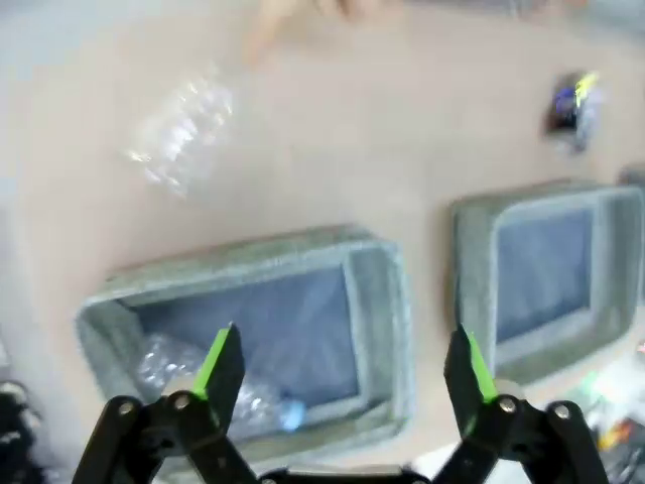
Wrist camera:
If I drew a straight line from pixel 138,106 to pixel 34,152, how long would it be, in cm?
That's roughly 12.9 cm.
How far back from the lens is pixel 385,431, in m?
It's about 0.348 m away.
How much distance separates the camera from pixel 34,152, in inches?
The depth is 11.3 in.
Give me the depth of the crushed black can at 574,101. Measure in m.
It's about 0.369 m away.
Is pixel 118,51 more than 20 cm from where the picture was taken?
Yes.
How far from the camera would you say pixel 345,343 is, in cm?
Its depth is about 37.8 cm.
